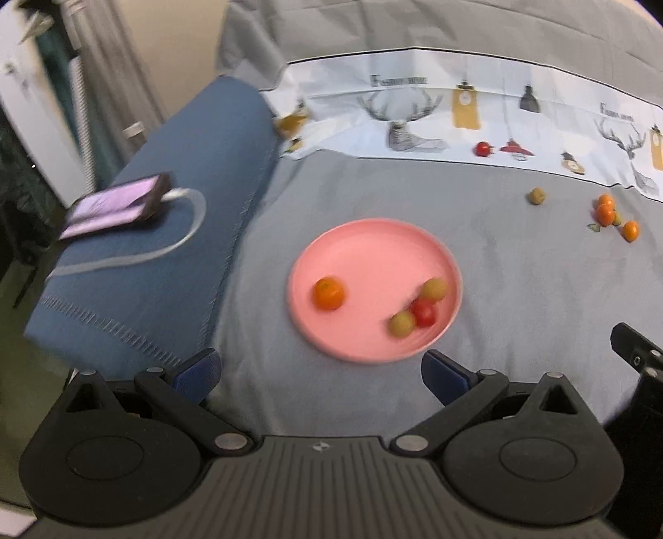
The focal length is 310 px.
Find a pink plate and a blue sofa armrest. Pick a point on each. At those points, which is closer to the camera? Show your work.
Pink plate: pixel (373, 245), depth ~ 39.9 cm
Blue sofa armrest: pixel (165, 297), depth ~ 26.9 cm
Compare the depths: 26.9 < 39.9
Closer: blue sofa armrest
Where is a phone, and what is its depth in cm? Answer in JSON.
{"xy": [116, 203], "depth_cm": 27.8}
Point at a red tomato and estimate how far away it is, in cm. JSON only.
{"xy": [482, 148], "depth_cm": 49.1}
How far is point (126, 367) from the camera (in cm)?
21.4
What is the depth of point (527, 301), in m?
0.32
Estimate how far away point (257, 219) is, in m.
0.44
